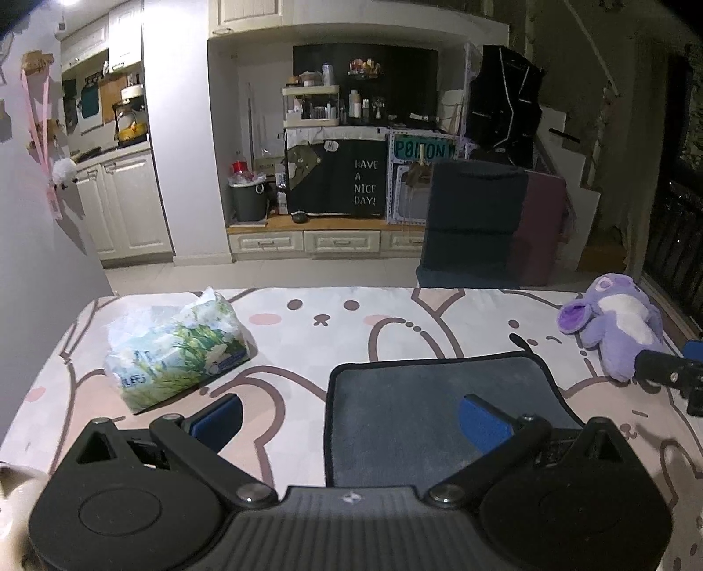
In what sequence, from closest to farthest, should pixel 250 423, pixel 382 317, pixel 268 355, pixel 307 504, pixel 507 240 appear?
pixel 307 504 → pixel 250 423 → pixel 268 355 → pixel 382 317 → pixel 507 240

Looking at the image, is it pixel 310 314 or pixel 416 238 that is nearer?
pixel 310 314

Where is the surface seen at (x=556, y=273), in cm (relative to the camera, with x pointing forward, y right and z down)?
(213.0, 157.6, -35.8)

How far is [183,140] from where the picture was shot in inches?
61.71

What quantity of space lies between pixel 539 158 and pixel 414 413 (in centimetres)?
205.5

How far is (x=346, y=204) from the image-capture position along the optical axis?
6.497ft

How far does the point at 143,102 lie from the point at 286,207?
1.323 meters

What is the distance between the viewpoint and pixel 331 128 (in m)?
1.691

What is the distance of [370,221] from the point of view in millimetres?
2028

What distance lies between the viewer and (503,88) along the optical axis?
1.351m

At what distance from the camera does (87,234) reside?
794mm

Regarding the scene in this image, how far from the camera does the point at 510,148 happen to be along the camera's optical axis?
62.57 inches

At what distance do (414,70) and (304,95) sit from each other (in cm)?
77.9

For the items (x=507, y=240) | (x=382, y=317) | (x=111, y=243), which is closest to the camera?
(x=382, y=317)

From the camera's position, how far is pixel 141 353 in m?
0.323

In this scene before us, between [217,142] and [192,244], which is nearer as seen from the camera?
[217,142]

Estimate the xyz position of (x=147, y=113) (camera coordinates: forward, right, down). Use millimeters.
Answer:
(1419, -1239, -1261)

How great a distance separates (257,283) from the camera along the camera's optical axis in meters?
1.912

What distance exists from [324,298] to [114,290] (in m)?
2.134

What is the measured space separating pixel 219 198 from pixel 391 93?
1325 mm

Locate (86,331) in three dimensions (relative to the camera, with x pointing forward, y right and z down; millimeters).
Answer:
(447, -471, 21)

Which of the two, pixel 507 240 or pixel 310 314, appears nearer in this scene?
pixel 310 314

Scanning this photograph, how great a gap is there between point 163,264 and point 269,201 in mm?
920
